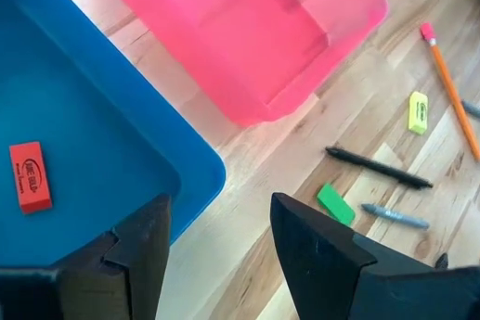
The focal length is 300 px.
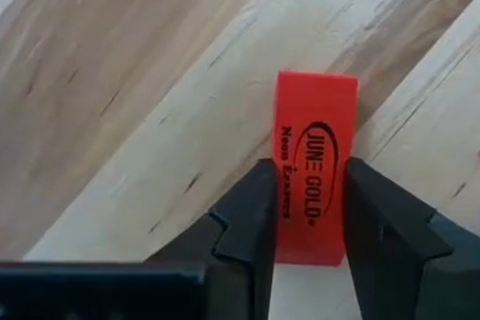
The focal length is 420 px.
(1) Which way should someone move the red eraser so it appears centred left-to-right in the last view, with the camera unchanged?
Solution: left
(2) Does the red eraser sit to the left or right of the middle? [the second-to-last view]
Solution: left
